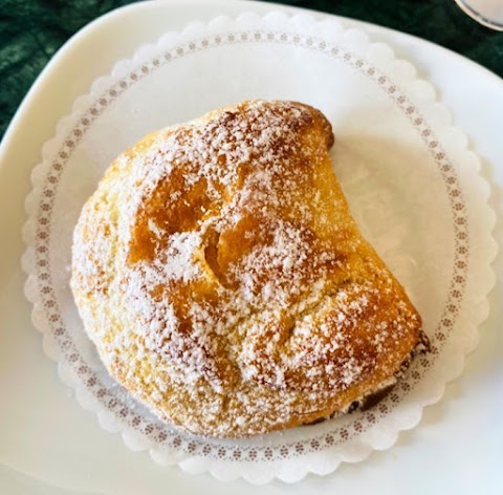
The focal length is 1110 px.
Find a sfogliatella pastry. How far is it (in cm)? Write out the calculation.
Location: (238, 277)
Opposite edges: (128, 151), (351, 406)
Size in pixels = √((351 - 128)² + (406 - 151)²) = 339 px
Actual size ≈ 10.5 cm
Depth = focal length · actual size / size in pixels = 1110 · 10.5 / 339 = 34.4 cm
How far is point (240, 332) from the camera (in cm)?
34.1
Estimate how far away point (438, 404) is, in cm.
35.7
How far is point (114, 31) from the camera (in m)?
0.405
